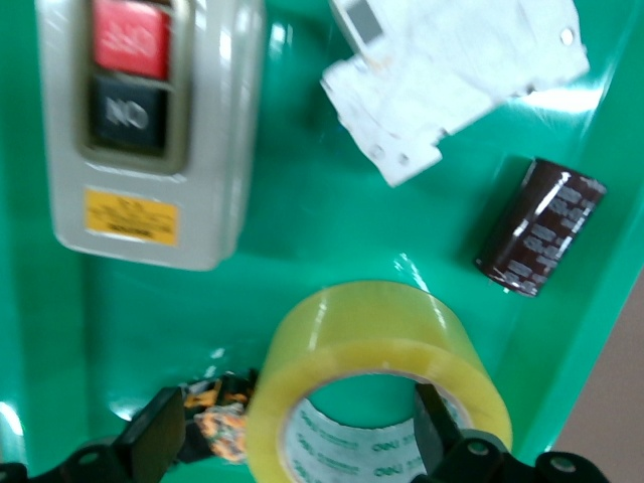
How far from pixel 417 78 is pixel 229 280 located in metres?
0.121

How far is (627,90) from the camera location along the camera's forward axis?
0.485 feet

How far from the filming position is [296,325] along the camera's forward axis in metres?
0.175

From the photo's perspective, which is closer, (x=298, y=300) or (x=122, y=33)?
(x=122, y=33)

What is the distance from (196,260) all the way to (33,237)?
8.4 cm

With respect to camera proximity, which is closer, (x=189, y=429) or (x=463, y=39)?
(x=463, y=39)

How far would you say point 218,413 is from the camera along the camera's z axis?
0.604ft

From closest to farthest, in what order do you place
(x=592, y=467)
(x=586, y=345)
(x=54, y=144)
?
(x=592, y=467), (x=54, y=144), (x=586, y=345)

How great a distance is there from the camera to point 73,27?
10.6 centimetres

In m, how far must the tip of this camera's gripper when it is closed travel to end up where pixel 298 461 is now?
0.039

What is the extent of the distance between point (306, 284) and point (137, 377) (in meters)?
0.110

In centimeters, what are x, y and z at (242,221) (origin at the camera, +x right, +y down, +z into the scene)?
(-3.4, -1.0, 15.8)

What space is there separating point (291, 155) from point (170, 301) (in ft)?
0.312

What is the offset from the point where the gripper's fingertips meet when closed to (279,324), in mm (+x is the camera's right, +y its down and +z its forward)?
(-13, -23, 32)

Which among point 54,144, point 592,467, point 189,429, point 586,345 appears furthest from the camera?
point 189,429

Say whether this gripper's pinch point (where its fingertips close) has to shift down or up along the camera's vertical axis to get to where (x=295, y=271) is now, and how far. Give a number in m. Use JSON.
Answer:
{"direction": "up", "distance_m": 0.050}

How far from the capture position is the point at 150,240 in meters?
0.129

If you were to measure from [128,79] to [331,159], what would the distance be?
8.2cm

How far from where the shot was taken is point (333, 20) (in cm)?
14.8

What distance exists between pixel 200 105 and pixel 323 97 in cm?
5.9

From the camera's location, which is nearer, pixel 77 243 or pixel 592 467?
pixel 592 467

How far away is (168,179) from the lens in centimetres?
12.1

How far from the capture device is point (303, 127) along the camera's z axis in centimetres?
16.3

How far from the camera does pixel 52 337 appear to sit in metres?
0.184

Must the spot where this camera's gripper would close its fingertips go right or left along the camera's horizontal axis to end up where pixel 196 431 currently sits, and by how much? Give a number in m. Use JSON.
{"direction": "left", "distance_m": 0.052}

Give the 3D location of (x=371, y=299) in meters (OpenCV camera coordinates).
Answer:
(0.021, 0.024, 0.172)

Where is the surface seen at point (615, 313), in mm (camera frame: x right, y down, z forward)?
(119, 28, 159)
